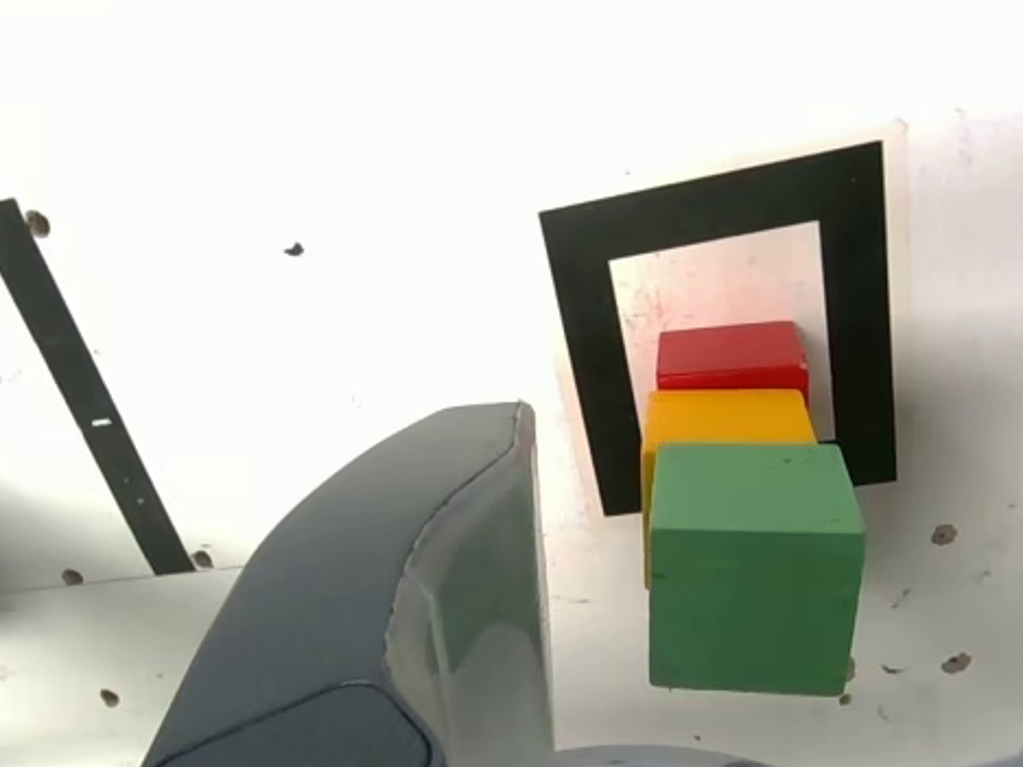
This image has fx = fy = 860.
Judging by the image, how wide do you think the green cube at (755,523) is (centimeters)? Round it.
Approximately 4 centimetres
